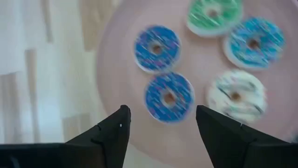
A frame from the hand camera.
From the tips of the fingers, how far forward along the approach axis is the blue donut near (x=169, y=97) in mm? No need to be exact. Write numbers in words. Thirty-seven millimetres.
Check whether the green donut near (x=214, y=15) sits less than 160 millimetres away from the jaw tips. Yes.
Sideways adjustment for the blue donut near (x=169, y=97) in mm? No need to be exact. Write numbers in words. Right: eight millimetres.
